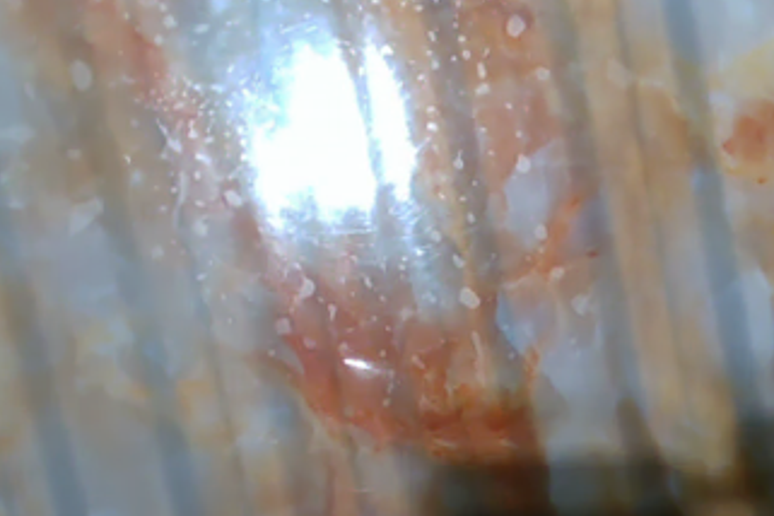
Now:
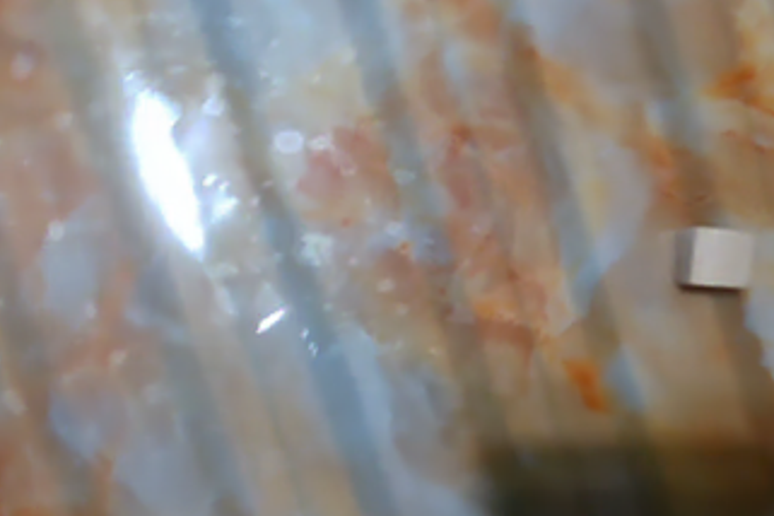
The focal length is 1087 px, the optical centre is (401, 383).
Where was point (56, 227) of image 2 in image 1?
[524, 161]
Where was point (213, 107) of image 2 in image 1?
[665, 75]
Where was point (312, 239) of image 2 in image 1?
[730, 193]
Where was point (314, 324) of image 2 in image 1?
[722, 263]
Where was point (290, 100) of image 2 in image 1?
[729, 74]
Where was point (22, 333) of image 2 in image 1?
[484, 244]
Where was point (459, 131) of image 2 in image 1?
out of view
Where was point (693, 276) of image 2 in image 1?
out of view
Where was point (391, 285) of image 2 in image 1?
out of view
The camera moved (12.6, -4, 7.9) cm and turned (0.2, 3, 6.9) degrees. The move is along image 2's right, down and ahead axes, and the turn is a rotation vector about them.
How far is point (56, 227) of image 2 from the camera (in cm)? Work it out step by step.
In image 1: (524, 161)
Lens distortion: small
Without the rotation = (524, 161) rotated by (-0.2, -3, -6.9) degrees = (440, 156)
Parallax in x = 440 - 56 = 384 px
Pixels from centre = 440 - 401 = 39 px
Depth = (focal length * move right - pixels from centre * move ahead) / parallax = (1087 * 12.6 - 39 * 7.9) / 384 = (13696.2 - 308.1) / 384 = 13388.1 / 384 = 34.9 cm
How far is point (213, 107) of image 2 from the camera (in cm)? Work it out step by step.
In image 1: (665, 75)
Lens distortion: small
Without the rotation = (665, 75) rotated by (-0.2, -3, -6.9) degrees = (567, 56)
Parallax in x = 567 - 213 = 354 px
Pixels from centre = 567 - 401 = 166 px
Depth = (focal length * move right - pixels from centre * move ahead) / parallax = (1087 * 12.6 - 166 * 7.9) / 354 = (13696.2 - 1311.4) / 354 = 12384.8 / 354 = 35.0 cm
